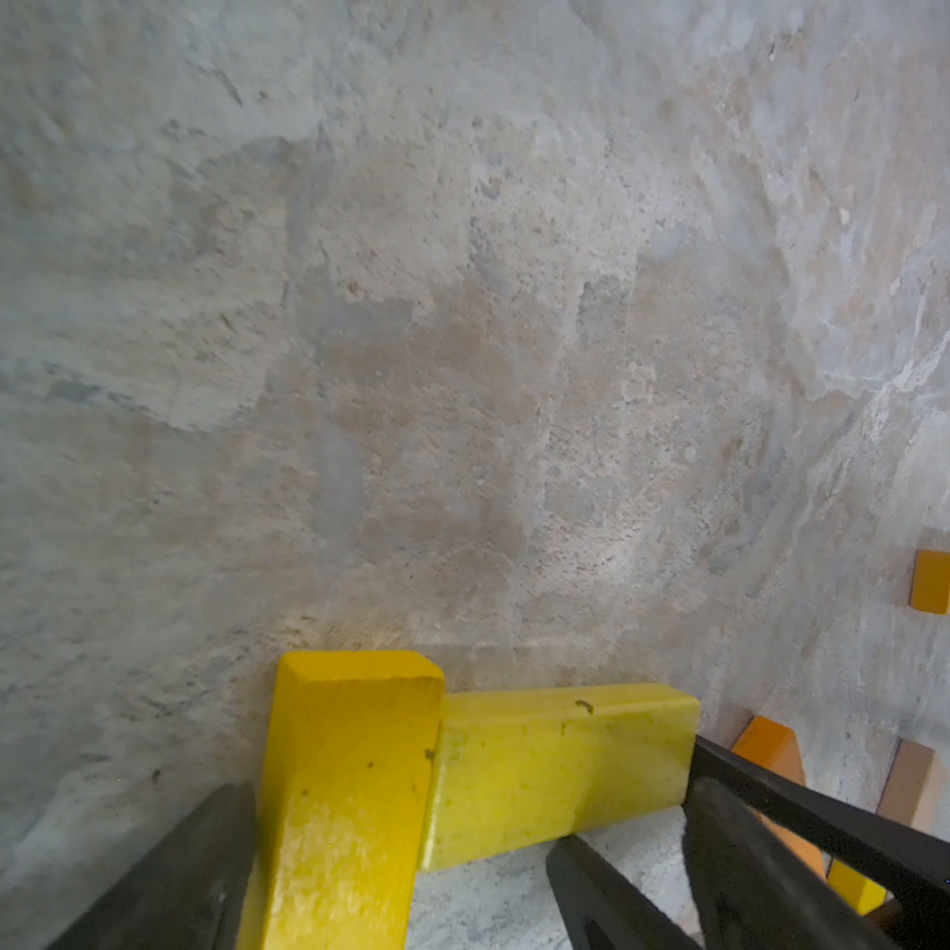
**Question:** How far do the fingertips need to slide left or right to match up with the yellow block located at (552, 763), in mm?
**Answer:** right: 17 mm

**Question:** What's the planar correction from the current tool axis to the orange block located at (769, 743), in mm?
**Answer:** right: 103 mm, then down: 65 mm

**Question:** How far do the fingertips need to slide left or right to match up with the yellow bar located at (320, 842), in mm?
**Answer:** left: 24 mm

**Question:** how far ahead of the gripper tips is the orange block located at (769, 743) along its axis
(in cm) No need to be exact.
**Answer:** about 6 cm

